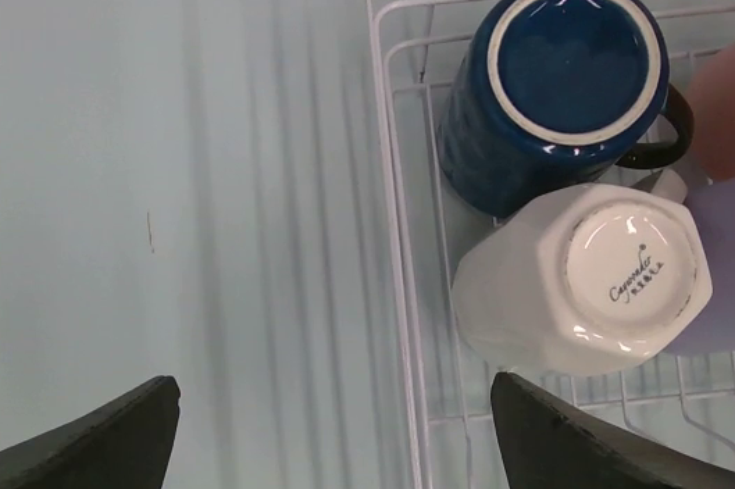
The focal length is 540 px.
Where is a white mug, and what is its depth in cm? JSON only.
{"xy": [587, 284], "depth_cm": 18.8}
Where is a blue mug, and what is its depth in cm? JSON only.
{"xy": [562, 85], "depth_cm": 22.3}
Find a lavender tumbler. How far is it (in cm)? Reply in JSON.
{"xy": [734, 213], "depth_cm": 20.7}
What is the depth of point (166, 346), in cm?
32.8
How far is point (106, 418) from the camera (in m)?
0.110
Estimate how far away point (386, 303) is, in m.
0.323
